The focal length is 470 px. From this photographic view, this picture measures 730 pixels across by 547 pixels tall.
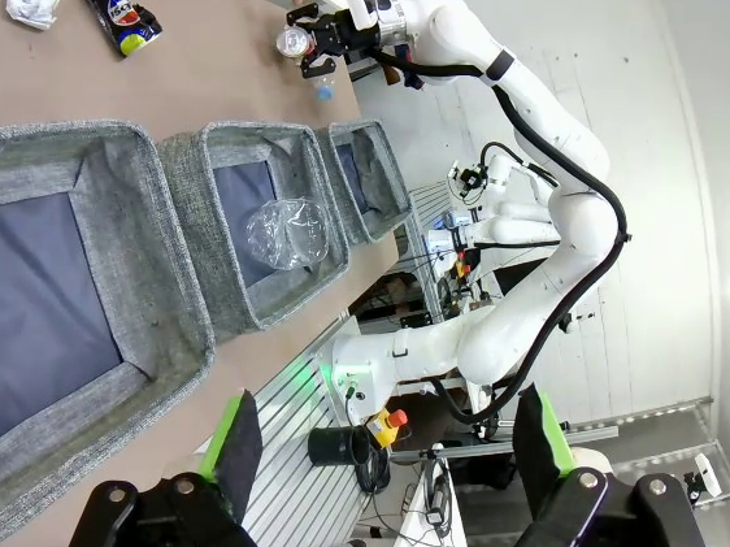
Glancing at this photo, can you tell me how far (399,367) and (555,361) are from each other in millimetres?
3106

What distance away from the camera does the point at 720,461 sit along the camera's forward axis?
2.67 m

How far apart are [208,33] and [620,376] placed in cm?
395.1

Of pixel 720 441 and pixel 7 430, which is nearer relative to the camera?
pixel 7 430

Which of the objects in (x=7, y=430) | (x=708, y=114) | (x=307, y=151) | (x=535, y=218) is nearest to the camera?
(x=7, y=430)

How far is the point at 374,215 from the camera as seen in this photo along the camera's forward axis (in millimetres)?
1031

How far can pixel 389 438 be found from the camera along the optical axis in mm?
1086

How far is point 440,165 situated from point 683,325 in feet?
7.88

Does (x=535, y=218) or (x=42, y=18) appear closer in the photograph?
(x=42, y=18)

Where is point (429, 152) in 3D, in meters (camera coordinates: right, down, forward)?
(0.510, -0.957, 3.626)

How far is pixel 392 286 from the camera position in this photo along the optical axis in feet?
8.55

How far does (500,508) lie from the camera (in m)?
3.31

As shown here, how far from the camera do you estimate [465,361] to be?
34.91 inches

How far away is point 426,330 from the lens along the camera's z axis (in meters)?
1.01

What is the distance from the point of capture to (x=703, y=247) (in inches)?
118.08

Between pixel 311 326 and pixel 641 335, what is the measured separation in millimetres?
3546

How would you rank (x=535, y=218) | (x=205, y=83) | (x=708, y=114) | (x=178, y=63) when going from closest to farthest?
(x=178, y=63) < (x=205, y=83) < (x=535, y=218) < (x=708, y=114)

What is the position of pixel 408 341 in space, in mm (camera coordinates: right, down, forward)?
(93, 144, 998)

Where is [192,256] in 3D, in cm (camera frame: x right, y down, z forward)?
(-17.5, -1.8, 45.6)

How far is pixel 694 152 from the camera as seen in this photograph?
9.374ft

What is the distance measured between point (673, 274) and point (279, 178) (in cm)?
354.1

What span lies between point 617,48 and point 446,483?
3.25 m

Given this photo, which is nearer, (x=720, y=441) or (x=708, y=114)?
(x=708, y=114)
